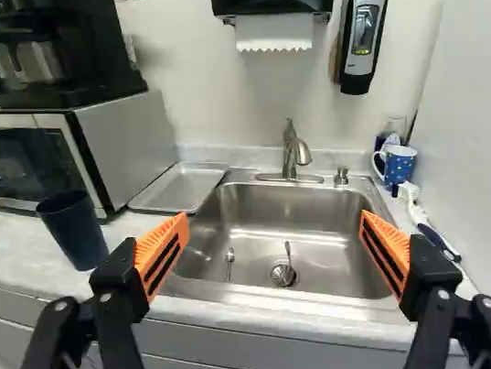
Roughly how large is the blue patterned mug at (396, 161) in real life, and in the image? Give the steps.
Real size ≈ 11.6 cm
Edges: (388, 146), (406, 180)
Size in the image = √((406 - 388)² + (180 - 146)²) = 38 px
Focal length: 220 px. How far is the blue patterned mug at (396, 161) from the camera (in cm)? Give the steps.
Distance = focal length × real size / size in the image = 220 × 11.6 / 38 = 67.2 cm
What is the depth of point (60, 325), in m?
0.090
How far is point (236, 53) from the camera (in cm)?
72.6
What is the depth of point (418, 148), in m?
0.660
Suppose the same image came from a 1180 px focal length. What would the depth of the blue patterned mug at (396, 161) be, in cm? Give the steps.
Distance = focal length × real size / size in the image = 1180 × 11.6 / 38 = 360.2 cm
